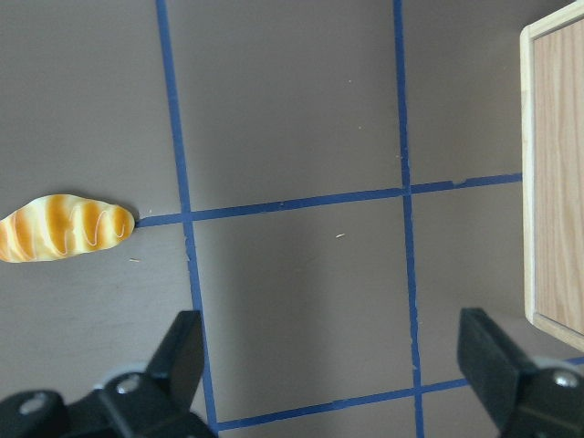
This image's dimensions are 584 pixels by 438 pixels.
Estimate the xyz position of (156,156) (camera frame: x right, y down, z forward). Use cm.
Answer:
(-14.4, -6.2, 43.0)

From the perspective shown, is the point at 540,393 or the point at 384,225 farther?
the point at 384,225

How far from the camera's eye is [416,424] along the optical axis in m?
0.51

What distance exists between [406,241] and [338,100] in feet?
0.56

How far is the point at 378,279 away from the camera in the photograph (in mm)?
476

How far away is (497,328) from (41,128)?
1.437 feet

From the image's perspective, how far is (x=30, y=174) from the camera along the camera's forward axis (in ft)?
1.37

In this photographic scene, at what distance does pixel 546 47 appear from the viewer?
0.43m

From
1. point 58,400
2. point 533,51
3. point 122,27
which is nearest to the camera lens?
point 58,400

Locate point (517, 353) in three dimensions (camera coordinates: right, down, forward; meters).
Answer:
(0.058, 0.036, 0.113)

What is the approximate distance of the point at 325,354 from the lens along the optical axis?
480 millimetres

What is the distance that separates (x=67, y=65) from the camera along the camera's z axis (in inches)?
16.10

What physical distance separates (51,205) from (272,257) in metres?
0.22

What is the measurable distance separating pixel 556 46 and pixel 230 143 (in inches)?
13.17

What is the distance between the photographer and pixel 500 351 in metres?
0.12

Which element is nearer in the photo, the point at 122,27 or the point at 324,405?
the point at 122,27

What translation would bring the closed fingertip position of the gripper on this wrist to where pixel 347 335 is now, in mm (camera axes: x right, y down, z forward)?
(42, 94, 321)

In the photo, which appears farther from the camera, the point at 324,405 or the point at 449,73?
the point at 324,405

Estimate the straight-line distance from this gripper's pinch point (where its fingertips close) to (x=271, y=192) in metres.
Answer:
0.30

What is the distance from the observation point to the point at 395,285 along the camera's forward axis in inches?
18.89

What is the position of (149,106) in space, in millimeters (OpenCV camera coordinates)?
(-149, -110, 423)

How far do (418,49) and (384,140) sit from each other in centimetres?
10.1

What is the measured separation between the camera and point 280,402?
1.574ft

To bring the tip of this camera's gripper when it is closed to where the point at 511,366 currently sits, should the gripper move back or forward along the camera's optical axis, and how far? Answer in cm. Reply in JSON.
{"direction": "back", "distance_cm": 5.1}

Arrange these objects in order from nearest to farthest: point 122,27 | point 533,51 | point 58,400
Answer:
point 58,400 < point 122,27 < point 533,51

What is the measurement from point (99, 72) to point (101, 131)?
57 mm

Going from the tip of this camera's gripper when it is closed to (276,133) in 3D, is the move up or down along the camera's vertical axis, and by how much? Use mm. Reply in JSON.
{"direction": "up", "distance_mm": 126}
